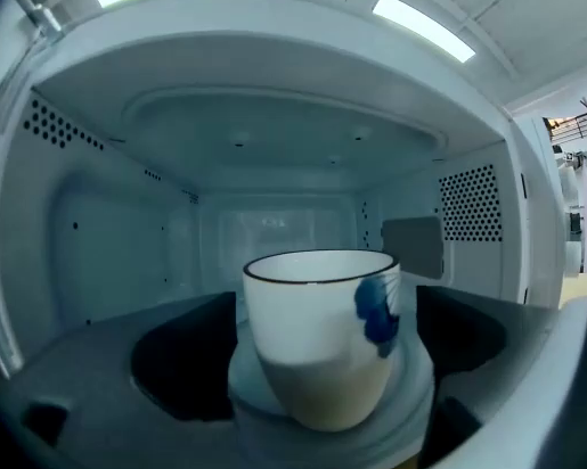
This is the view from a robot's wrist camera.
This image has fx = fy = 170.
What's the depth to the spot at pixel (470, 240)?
Roughly 4.3 inches
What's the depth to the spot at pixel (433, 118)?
Roughly 2.6 inches
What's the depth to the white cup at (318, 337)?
Roughly 2.8 inches
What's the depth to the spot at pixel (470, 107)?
Roughly 1.8 inches
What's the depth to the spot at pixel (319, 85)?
Roughly 2.3 inches
